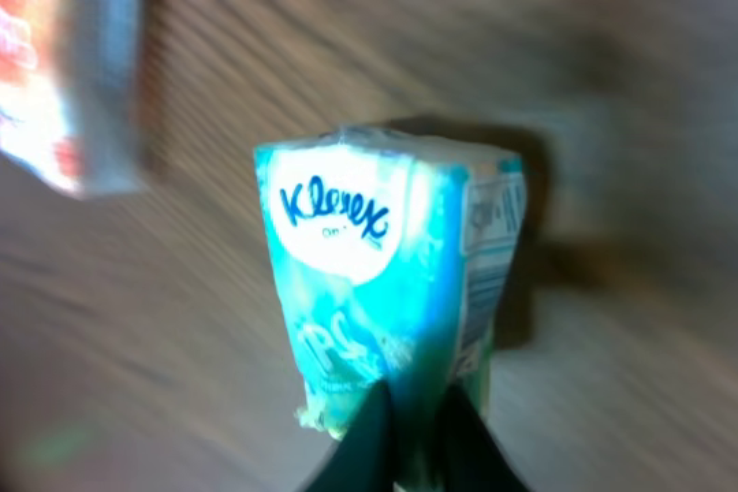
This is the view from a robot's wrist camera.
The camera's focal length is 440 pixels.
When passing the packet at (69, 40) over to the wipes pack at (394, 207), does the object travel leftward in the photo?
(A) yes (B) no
(B)
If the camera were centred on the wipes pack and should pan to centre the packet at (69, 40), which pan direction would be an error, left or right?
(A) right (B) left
(A)
